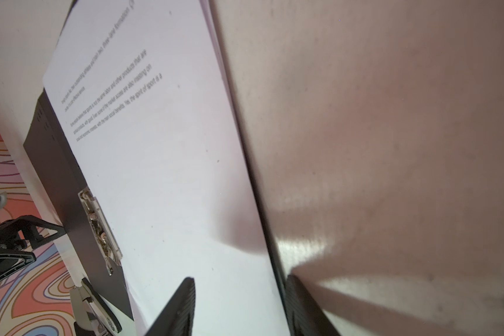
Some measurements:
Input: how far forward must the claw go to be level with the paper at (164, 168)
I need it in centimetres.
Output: Approx. 4.8 centimetres.
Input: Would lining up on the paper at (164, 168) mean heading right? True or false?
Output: False
